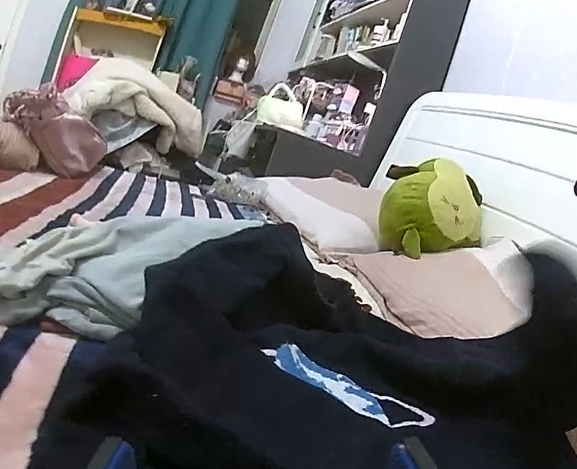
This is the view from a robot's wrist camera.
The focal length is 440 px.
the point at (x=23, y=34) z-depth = 2489 mm
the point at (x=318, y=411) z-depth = 313 mm
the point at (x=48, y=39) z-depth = 2559 mm
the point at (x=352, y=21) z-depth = 2281 mm
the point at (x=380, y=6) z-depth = 1946 mm
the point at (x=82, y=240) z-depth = 419 mm
